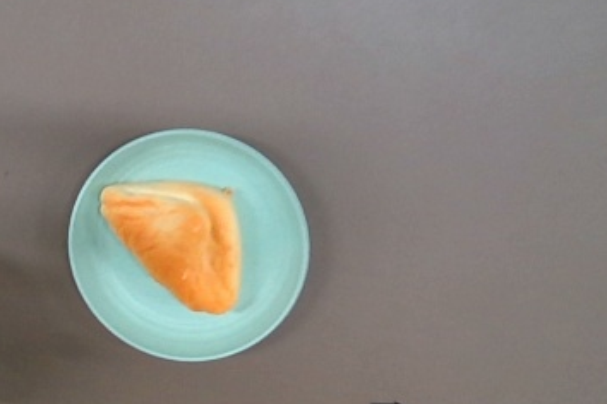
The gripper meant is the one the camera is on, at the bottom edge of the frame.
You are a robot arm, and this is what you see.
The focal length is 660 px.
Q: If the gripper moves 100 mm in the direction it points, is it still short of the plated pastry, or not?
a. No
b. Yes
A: b
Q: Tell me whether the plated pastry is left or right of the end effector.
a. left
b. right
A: a
